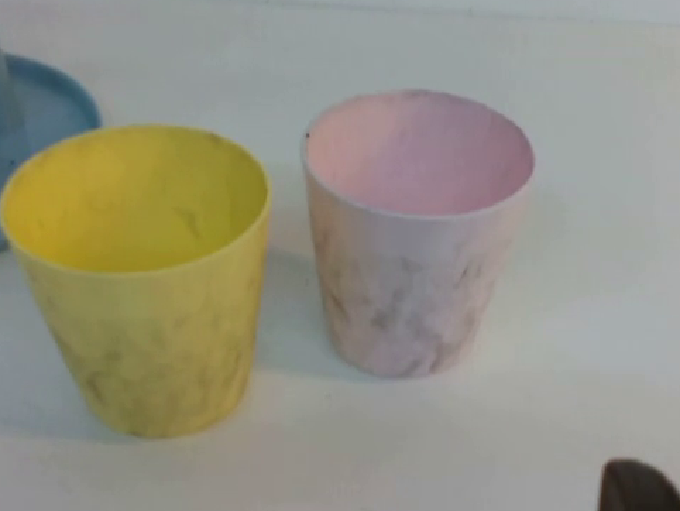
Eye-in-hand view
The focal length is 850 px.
Input: What's nearer the camera in this picture, the spot at pixel x=464, y=331 or the spot at pixel x=75, y=95?
Output: the spot at pixel x=464, y=331
Input: Distance of the spot at pixel x=390, y=506 from camera < 390 mm?
Output: yes
Input: Of the spot at pixel x=158, y=325 and the spot at pixel x=380, y=387, which has the smaller depth?
Output: the spot at pixel x=158, y=325
Input: Give an estimate of the distance between the spot at pixel x=59, y=347 and the spot at pixel x=158, y=325.
Output: 41 mm
Input: What is the distance between the camera and the spot at pixel x=78, y=467?
Output: 277 mm
Input: What's the range from the camera to the spot at pixel x=59, y=347?
Output: 262 mm
